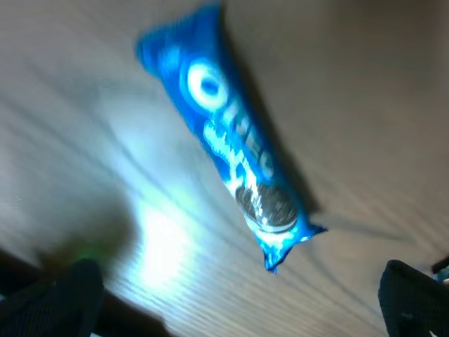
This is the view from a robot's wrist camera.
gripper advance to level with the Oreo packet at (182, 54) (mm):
126
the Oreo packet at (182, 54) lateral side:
left
